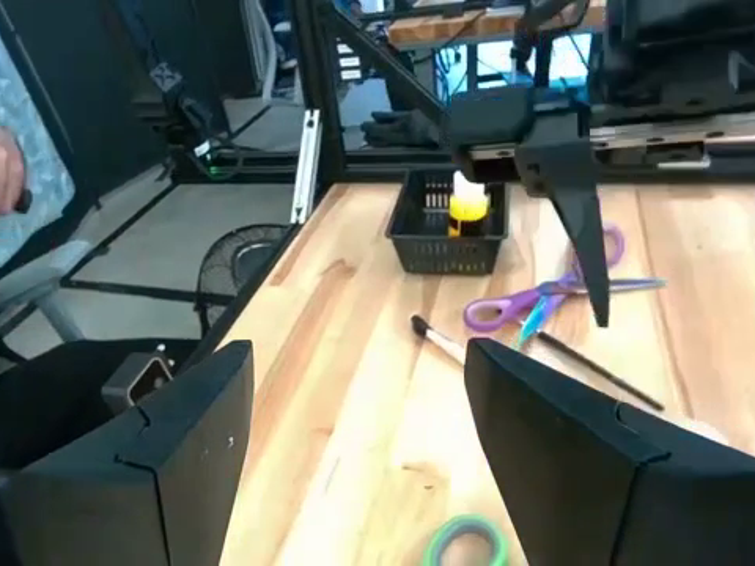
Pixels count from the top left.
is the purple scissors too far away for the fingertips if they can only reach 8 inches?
yes
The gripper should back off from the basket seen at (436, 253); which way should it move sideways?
left
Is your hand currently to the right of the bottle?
no
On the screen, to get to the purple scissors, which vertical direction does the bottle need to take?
down
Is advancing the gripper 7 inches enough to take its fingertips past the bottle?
no
